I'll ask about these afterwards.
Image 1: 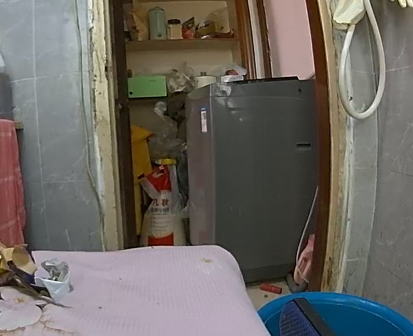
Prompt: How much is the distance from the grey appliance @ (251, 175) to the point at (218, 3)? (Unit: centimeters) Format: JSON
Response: {"value_cm": 147.6}

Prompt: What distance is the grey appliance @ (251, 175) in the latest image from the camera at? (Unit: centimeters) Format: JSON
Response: {"value_cm": 134.9}

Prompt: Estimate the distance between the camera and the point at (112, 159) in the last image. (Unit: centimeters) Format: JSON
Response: {"value_cm": 91.0}

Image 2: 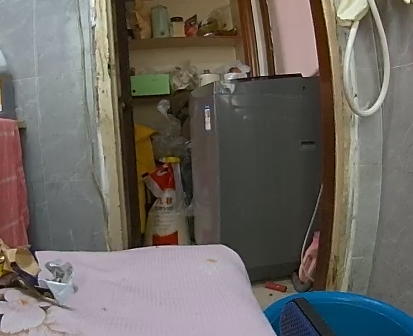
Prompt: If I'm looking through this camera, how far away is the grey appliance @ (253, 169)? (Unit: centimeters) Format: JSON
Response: {"value_cm": 133.9}

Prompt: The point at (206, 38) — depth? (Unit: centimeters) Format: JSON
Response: {"value_cm": 214.2}

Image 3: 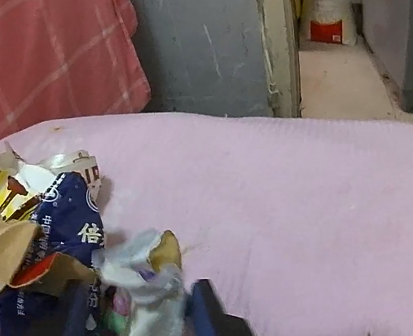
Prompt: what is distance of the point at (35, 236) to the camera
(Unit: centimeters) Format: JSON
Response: {"value_cm": 11.1}

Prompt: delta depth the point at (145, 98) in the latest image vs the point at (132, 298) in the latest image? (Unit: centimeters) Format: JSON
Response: {"value_cm": 46.0}

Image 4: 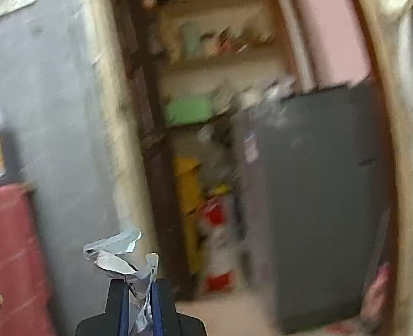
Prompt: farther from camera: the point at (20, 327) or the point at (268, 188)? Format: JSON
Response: {"value": "point at (268, 188)"}

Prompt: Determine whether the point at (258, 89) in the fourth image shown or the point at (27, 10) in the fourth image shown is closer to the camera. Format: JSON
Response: {"value": "point at (27, 10) in the fourth image shown"}

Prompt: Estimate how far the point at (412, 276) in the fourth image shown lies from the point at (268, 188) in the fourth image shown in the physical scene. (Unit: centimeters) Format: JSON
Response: {"value_cm": 54.8}

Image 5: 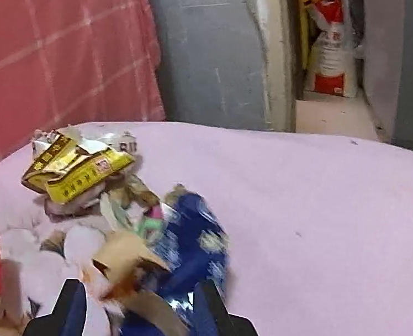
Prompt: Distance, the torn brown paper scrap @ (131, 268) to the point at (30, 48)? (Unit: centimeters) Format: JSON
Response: {"value_cm": 33.6}

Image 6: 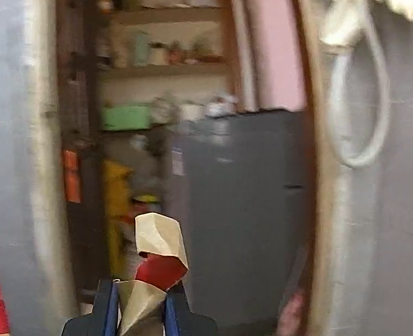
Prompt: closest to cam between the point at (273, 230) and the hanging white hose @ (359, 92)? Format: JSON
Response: {"value": "hanging white hose @ (359, 92)"}

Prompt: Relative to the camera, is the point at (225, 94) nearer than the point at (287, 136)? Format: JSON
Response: {"value": false}

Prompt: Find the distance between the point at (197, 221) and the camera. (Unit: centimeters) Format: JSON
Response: {"value_cm": 114.2}

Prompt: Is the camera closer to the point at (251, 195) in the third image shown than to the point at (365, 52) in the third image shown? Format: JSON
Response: {"value": true}

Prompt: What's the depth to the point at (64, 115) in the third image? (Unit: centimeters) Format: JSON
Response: {"value_cm": 40.1}

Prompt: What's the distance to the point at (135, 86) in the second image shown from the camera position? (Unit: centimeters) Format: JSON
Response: {"value_cm": 193.9}

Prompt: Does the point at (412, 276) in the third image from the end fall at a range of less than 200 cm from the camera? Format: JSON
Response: {"value": true}

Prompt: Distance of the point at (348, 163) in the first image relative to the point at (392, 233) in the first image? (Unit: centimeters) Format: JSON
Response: {"value_cm": 25.6}

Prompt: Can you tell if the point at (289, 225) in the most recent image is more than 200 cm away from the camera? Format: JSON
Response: {"value": false}

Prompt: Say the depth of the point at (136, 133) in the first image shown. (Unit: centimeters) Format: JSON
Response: {"value_cm": 180.8}

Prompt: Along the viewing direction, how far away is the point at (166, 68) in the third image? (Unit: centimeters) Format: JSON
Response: {"value_cm": 65.9}

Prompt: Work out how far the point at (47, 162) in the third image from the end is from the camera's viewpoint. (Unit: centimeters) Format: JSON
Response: {"value_cm": 74.4}

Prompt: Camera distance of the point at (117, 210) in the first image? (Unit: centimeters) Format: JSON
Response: {"value_cm": 93.4}

